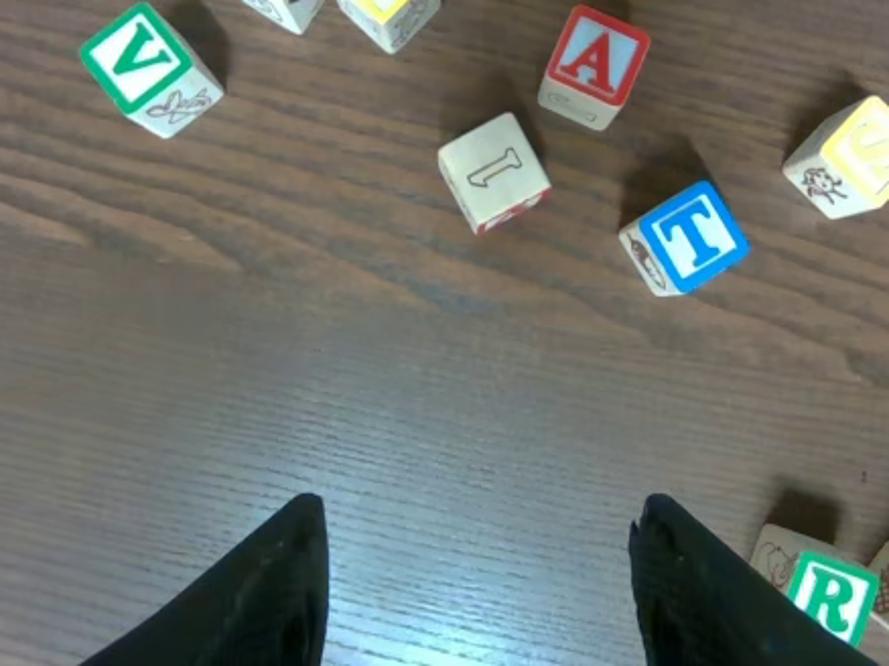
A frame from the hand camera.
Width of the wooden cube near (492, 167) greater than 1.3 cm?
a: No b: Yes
b
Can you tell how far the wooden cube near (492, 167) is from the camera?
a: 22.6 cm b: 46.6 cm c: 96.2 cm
a
